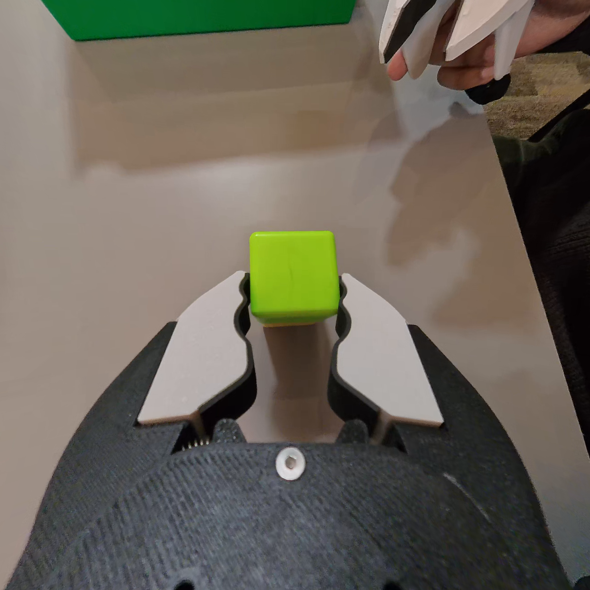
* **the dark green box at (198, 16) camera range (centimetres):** 22
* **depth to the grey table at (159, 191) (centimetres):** 21
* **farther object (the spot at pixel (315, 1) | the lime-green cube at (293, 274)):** spot at pixel (315, 1)
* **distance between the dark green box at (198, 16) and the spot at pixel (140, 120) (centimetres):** 11
